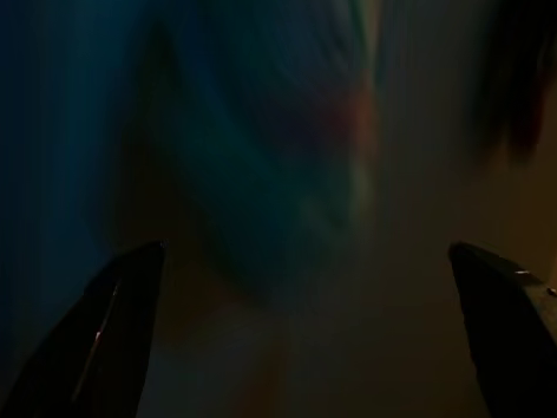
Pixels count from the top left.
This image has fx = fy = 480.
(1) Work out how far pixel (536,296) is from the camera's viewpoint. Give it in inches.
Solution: 3.1 inches
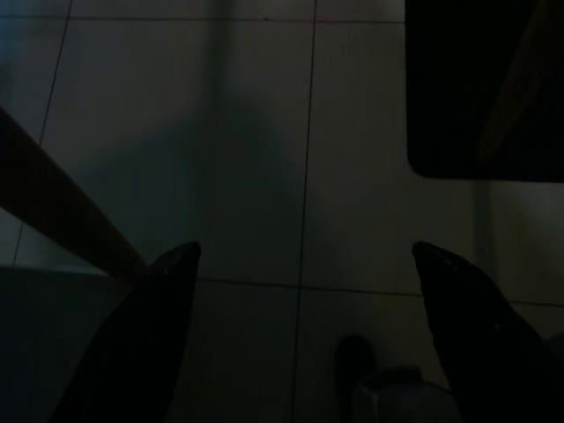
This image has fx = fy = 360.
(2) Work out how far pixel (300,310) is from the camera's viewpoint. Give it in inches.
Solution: 26.1 inches
